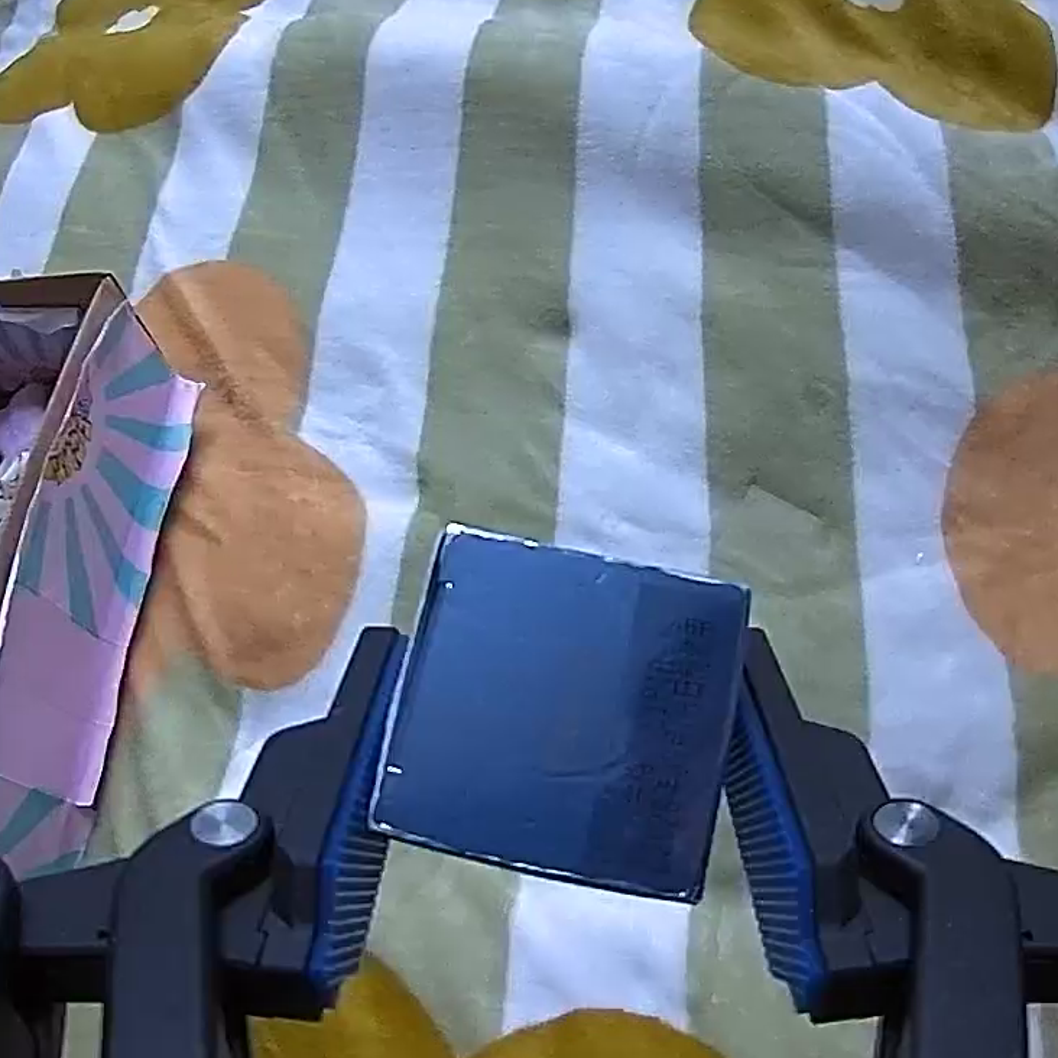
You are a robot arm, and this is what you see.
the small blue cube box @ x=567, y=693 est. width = 3.7 cm.
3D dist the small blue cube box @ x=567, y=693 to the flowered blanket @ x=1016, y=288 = 41.3 cm.
